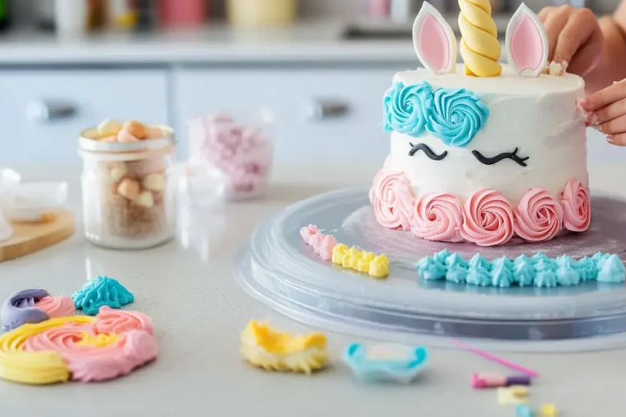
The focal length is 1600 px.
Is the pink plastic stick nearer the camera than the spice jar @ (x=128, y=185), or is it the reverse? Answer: pink plastic stick
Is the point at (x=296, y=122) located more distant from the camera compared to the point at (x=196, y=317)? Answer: Yes
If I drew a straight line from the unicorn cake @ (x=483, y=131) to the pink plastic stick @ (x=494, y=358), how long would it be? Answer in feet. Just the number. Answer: 0.8
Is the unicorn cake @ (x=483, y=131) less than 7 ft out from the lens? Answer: Yes
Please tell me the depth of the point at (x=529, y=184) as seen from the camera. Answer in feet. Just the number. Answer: 4.6
